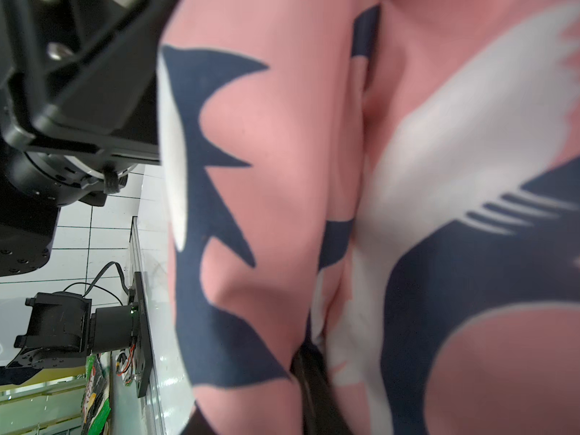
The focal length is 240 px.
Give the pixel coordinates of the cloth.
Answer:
[268,226]

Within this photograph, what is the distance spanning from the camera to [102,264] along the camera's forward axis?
1.922 ft

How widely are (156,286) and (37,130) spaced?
1.026 feet

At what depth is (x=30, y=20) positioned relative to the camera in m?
0.057

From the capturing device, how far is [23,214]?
0.146 metres

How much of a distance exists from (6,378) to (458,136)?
1.674 ft

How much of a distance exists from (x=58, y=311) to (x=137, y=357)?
0.397ft

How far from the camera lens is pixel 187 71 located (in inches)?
1.96

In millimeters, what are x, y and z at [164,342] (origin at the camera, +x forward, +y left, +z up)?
(271, 146, -135)

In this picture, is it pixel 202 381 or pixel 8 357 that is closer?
pixel 202 381

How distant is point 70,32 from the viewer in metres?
0.061

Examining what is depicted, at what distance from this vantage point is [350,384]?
0.247 ft

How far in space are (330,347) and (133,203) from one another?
2.105 ft

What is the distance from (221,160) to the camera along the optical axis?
53 mm

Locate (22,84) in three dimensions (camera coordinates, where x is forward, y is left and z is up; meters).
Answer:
(0.062, 0.075, 0.035)

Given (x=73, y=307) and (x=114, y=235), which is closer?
(x=73, y=307)

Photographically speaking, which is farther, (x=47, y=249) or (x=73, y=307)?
(x=73, y=307)

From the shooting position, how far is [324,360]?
82mm
